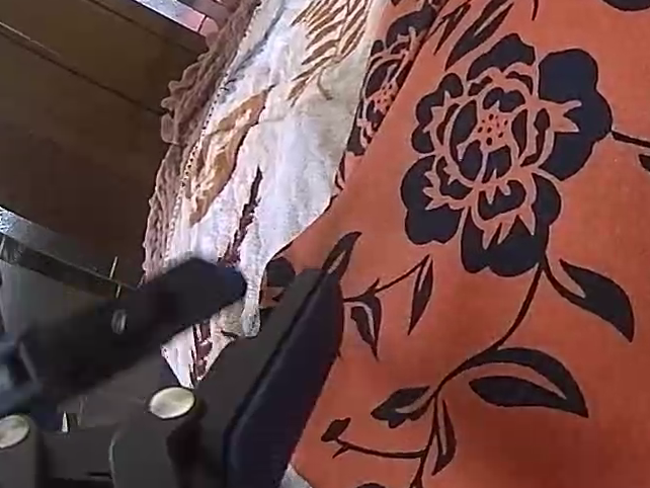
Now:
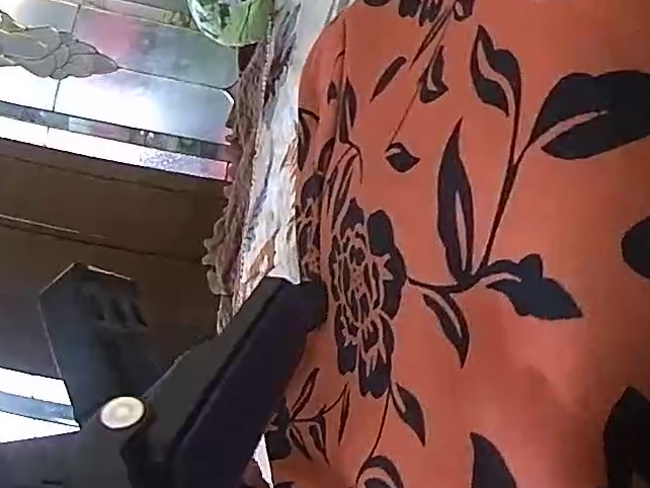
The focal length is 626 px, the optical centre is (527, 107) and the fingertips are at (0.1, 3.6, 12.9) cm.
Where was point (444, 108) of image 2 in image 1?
out of view
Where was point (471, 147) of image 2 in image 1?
out of view
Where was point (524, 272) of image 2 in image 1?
out of view
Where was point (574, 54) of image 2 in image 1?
out of view
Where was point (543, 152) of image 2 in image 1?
out of view
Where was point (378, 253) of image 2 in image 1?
[554, 99]
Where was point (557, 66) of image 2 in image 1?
out of view
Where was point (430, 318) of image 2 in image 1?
[649, 184]
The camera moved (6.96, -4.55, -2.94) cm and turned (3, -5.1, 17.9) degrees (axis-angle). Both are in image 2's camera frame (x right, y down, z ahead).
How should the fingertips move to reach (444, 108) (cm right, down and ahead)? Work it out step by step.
In image 1: out of view, so can't triangulate
Depth ≈ 16.9 cm
Right of the camera = (x - centre x) × depth / focal length = (444 - 527) × 16.9 / 626 = -2.2 cm
Down from the camera = (y - centre y) × depth / focal length = (108 - 107) × 16.9 / 626 = 0.0 cm
From the fingertips = (right, down, depth) - fingertips = (-2.2, 0.0, 16.9) - (0.1, 3.6, 12.9) = (-2.3, -3.6, 4.0) cm
Would the fingertips close on that exact spot? no
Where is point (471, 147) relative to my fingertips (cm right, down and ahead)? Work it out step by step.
In image 1: out of view, so can't triangulate
Depth ≈ 14.9 cm
Right of the camera = (x - centre x) × depth / focal length = (471 - 527) × 14.9 / 626 = -1.3 cm
Down from the camera = (y - centre y) × depth / focal length = (147 - 107) × 14.9 / 626 = 1.0 cm
From the fingertips = (right, down, depth) - fingertips = (-1.3, 1.0, 14.9) - (0.1, 3.6, 12.9) = (-1.4, -2.6, 2.0) cm
Would the fingertips close on that exact spot? no
